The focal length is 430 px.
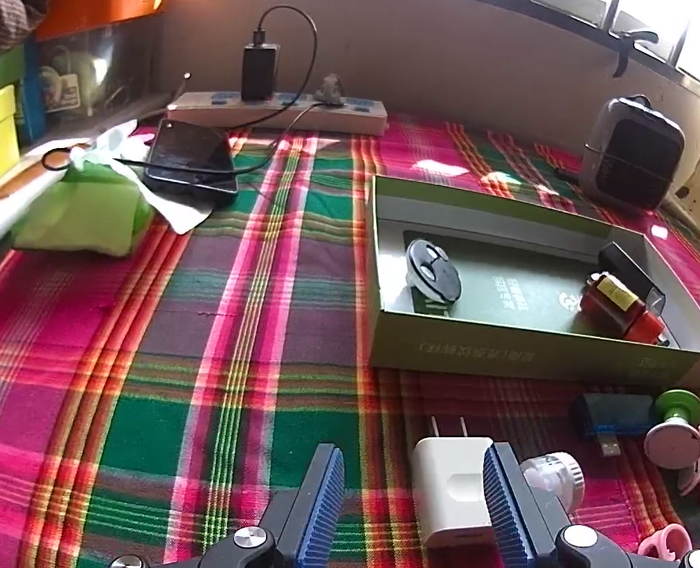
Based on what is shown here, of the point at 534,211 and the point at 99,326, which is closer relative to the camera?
the point at 99,326

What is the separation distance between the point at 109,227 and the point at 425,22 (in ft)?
1.67

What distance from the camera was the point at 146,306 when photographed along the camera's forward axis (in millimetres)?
220

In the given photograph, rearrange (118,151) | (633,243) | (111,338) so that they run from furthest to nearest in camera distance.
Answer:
1. (633,243)
2. (118,151)
3. (111,338)

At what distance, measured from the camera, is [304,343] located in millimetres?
211

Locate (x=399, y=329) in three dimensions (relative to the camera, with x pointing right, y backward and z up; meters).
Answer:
(0.022, -0.184, -0.020)

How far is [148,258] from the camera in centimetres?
25.2

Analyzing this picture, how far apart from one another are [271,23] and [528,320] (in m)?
0.55

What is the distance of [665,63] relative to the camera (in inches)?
19.34

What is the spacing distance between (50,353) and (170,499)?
0.11m

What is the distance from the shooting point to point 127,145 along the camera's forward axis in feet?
0.97

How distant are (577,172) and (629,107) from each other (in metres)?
0.15

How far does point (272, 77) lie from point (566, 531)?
497 millimetres

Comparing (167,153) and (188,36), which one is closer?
(167,153)

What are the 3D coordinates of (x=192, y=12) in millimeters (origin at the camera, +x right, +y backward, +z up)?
(-250, -522, 418)

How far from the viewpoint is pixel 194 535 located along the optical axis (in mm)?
130

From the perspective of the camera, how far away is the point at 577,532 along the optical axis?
0.07 metres

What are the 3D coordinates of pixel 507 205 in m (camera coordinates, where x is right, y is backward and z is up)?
(0.116, -0.301, 0.061)

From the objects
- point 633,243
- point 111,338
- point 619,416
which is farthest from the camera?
point 633,243

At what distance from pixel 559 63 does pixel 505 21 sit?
104mm

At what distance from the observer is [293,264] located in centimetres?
25.9

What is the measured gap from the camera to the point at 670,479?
6.29 inches

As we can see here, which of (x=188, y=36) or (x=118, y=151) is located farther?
(x=188, y=36)
